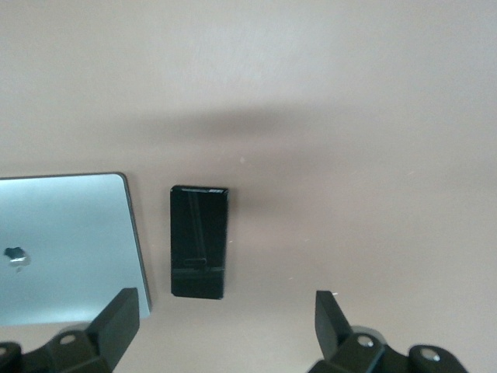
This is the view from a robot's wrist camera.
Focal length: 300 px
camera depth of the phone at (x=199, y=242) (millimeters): 386
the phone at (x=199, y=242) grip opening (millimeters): 71
